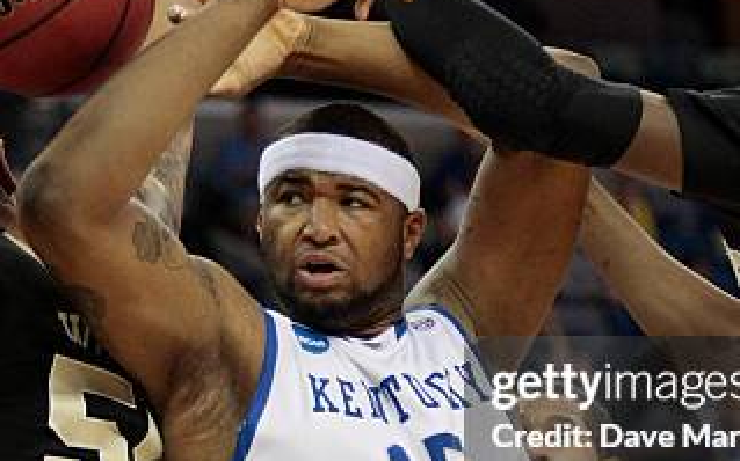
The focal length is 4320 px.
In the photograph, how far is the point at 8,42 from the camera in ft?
26.9

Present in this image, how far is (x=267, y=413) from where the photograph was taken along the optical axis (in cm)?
807

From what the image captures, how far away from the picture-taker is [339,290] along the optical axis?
855cm

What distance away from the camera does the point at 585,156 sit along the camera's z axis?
300 inches

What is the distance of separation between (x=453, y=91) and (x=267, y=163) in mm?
1046

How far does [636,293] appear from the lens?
9926 millimetres

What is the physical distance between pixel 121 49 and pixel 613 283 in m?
2.06

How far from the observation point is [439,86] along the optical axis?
830 centimetres

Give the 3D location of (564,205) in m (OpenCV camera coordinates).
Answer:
(0.40, -0.05, 8.91)

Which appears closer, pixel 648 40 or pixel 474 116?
pixel 474 116

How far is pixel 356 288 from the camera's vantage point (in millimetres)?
8561

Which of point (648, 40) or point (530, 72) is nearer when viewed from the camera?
point (530, 72)

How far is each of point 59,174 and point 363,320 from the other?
1.26 m

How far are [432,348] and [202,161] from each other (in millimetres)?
21296

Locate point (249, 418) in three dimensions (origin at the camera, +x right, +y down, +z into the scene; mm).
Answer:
(-225, 351, 8061)

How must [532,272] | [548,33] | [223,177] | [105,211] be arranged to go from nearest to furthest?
[105,211], [532,272], [223,177], [548,33]

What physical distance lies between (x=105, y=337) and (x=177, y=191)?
3.66 ft

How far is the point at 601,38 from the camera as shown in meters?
35.3

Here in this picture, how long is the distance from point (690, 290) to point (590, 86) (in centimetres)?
242

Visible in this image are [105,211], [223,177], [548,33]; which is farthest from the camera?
[548,33]

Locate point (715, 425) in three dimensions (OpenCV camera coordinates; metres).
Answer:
(1.38, 0.78, 17.25)

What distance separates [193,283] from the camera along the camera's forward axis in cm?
797
